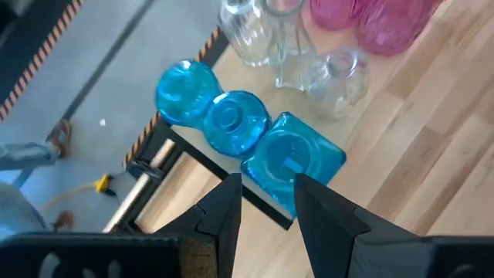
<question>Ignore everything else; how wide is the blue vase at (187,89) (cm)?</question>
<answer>5.7</answer>
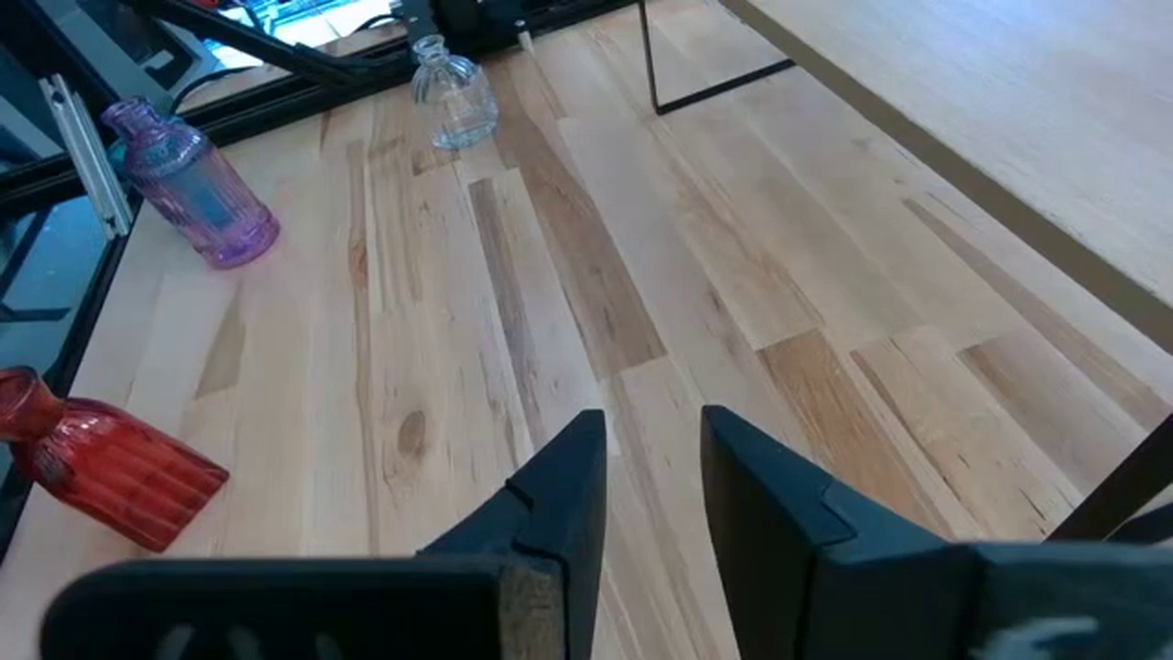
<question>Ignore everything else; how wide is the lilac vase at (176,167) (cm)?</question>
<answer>6.1</answer>
